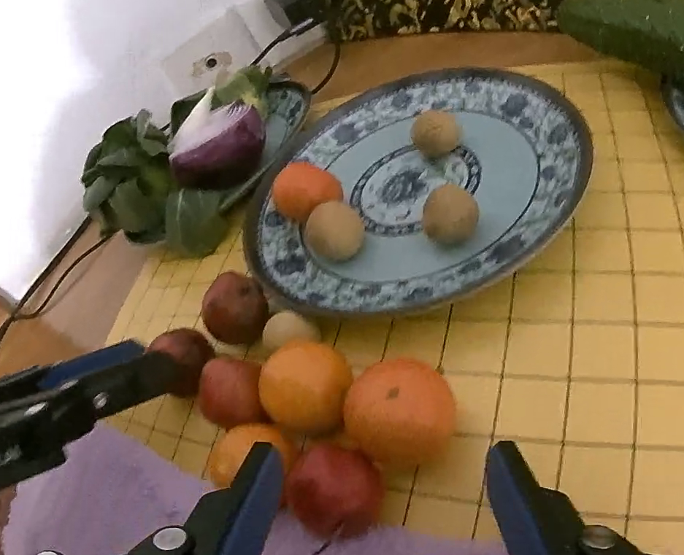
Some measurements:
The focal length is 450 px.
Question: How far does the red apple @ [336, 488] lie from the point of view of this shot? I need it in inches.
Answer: Around 4.8 inches

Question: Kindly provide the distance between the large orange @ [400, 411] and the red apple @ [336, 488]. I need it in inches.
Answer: Around 1.2 inches

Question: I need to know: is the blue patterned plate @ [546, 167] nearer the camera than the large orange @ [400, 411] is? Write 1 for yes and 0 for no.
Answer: 0

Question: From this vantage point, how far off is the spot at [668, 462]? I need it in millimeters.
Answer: Around 101 millimeters

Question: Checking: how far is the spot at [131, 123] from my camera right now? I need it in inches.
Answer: Around 10.8 inches

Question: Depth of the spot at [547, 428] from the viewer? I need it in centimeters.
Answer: Around 12.7 centimeters

